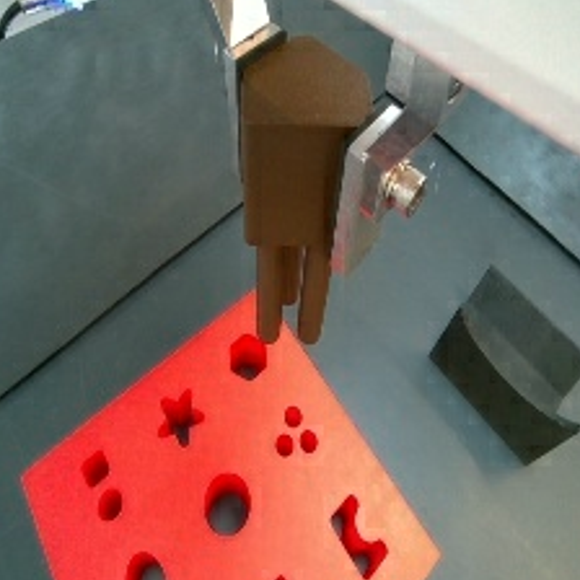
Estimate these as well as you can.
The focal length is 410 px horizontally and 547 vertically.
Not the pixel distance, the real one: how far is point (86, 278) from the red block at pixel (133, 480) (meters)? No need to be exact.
about 0.17 m
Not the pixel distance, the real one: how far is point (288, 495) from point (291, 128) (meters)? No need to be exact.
about 0.25 m
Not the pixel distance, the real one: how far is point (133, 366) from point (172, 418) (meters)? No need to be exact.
about 0.08 m
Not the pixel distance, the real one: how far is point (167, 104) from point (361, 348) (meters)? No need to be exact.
about 0.29 m
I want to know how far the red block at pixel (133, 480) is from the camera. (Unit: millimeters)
about 306 mm
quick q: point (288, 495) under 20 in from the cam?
yes
